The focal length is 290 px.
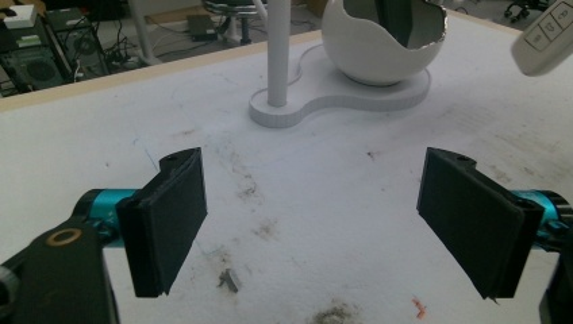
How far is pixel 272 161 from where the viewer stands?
25.8 centimetres

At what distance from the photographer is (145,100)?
32.0 centimetres

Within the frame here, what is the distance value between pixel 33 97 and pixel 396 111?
420mm

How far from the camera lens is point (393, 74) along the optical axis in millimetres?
309

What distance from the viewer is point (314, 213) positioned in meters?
0.22

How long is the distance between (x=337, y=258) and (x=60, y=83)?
4.650 feet

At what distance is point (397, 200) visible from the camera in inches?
9.12

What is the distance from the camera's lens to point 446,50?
1.552 feet

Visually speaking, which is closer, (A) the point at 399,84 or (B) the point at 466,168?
(B) the point at 466,168

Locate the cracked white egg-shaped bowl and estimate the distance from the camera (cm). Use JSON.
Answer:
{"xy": [383, 37], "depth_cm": 27.5}

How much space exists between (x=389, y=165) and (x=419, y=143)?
5.1 cm

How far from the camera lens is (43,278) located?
0.172ft

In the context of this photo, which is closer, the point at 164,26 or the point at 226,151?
the point at 226,151

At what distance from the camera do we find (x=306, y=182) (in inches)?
9.48

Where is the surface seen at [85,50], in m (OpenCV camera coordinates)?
(-0.912, -0.505, 1.326)

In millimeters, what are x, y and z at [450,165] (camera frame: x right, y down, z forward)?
(51, 1, 90)

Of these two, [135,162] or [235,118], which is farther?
[235,118]

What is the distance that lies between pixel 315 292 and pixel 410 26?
33.0cm
